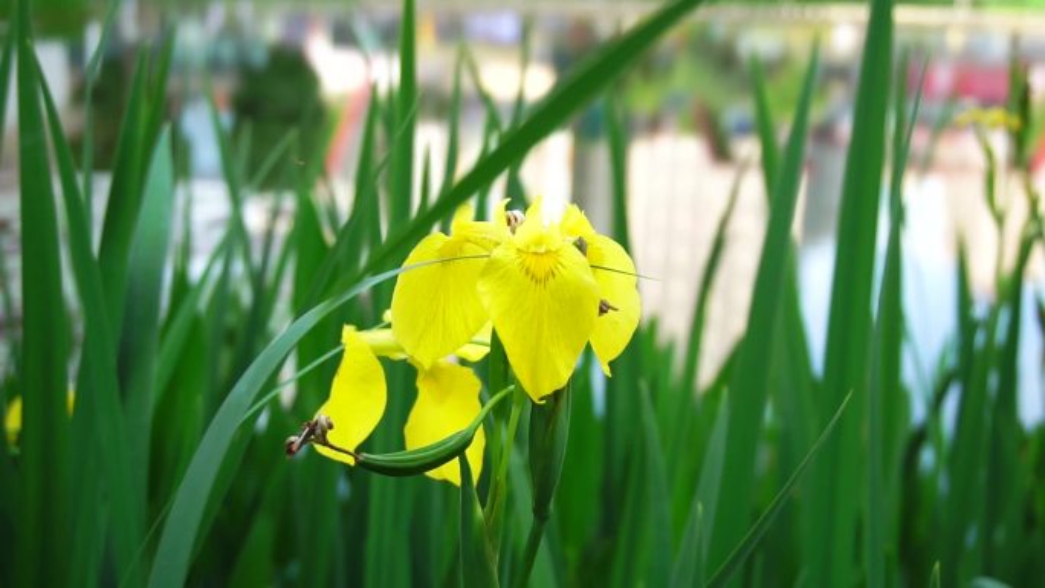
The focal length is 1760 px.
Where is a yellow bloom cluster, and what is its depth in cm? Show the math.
Location: (472, 304)
Edges: (317, 445), (616, 243)
Span in pixels = sqrt((616 - 317)^2 + (445 - 243)^2) = 361 px
Physical span ≈ 13.0 cm
Distance = focal length * physical span / span in pixels = 1760 * 13.0 / 361 = 63.4 cm
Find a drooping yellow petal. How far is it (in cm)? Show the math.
Location: (540, 304)
Edges: (530, 211), (549, 393)
Span in pixels = sqrt((549 - 530)^2 + (393 - 211)^2) = 183 px
Physical span ≈ 6.2 cm
Distance = focal length * physical span / span in pixels = 1760 * 6.2 / 183 = 59.6 cm
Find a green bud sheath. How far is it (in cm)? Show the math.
Location: (549, 448)
Edges: (540, 520), (567, 382)
Span in pixels = sqrt((567 - 540)^2 + (520 - 382)^2) = 141 px
Physical span ≈ 4.8 cm
Distance = focal length * physical span / span in pixels = 1760 * 4.8 / 141 = 59.9 cm
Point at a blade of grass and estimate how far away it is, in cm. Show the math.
Location: (760, 339)
Edges: (718, 564), (815, 46)
Span in pixels = sqrt((815 - 718)^2 + (564 - 46)^2) = 527 px
Physical span ≈ 24.8 cm
Distance = focal length * physical span / span in pixels = 1760 * 24.8 / 527 = 82.8 cm
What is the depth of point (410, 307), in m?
0.63
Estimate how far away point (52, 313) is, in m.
0.76
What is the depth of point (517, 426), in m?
0.65
